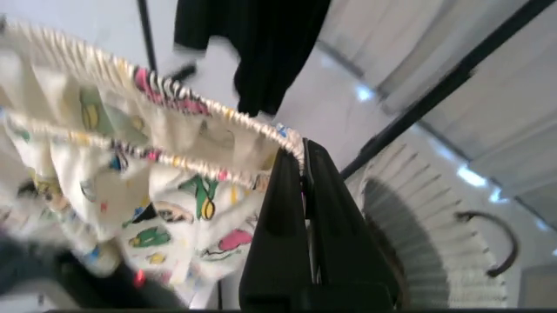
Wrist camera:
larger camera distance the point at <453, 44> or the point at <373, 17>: the point at <373, 17>
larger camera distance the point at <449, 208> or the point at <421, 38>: the point at <421, 38>
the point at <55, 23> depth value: 1110 mm
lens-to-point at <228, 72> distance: 1236 mm
